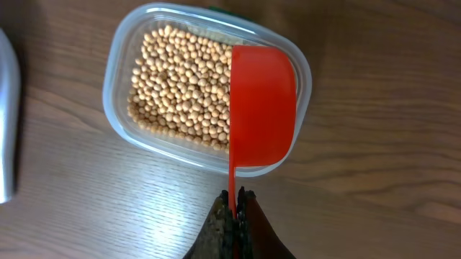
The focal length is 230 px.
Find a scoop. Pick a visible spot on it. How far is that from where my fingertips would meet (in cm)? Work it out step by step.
Where the fingertips would meet: at (227, 214), depth ≈ 9.5 cm
Scoop: at (263, 82), depth ≈ 10.2 cm
Forward = object depth - fingertip depth = 10.2 - 9.5 = 0.7 cm
Right of the fingertips ≈ 1.5 cm
Down from the fingertips ≈ -5.5 cm
Straight-line distance = sqrt(forward^2 + right^2 + down^2) = sqrt(0.7^2 + 1.5^2 + (-5.5)^2) = 5.7 cm
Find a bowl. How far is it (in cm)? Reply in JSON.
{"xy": [225, 28], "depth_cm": 18.0}
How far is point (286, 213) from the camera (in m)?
0.272
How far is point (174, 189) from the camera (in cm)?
27.7
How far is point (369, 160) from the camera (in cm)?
25.5
